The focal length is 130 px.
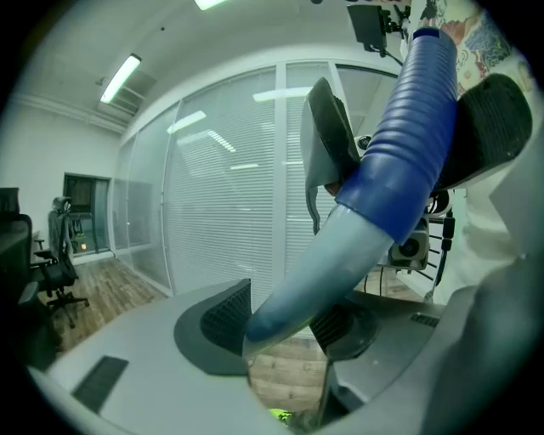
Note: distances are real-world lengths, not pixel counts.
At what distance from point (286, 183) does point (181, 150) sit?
46.53 inches

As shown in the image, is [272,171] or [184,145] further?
[184,145]

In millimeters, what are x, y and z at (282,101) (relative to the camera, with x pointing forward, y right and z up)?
(843, 49, 947)

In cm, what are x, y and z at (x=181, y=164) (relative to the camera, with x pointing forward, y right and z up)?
(107.6, -96.7, 53.2)

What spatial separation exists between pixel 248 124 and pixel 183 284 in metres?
1.73

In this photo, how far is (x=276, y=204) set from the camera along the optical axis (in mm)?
879

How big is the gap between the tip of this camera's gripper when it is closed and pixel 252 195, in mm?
854

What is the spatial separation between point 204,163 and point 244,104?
65.5cm

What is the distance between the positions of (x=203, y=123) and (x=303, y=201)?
1.25 meters

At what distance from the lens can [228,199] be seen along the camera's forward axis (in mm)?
963

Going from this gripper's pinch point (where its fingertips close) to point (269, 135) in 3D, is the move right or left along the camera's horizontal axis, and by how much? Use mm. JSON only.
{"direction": "left", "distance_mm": 59}

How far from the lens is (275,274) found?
89.9 centimetres

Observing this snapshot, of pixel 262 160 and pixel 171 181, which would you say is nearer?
pixel 262 160

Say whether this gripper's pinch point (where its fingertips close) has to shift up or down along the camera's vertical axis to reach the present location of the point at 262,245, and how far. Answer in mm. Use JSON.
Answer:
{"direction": "down", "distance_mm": 155}

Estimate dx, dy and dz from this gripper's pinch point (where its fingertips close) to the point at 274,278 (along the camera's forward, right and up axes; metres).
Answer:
(0.793, -0.026, -0.410)

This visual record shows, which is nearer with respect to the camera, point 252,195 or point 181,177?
point 252,195

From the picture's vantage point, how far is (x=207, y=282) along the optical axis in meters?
1.04

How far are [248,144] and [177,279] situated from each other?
5.222ft

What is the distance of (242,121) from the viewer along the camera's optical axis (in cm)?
92.4

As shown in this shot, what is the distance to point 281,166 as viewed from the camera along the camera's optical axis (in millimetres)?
864

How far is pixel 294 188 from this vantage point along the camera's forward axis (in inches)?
33.72

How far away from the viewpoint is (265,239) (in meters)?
0.91

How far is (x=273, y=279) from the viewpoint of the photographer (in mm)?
906

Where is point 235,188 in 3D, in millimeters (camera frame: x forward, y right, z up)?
(947, -313, 219)

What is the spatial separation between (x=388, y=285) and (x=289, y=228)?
1.34 metres
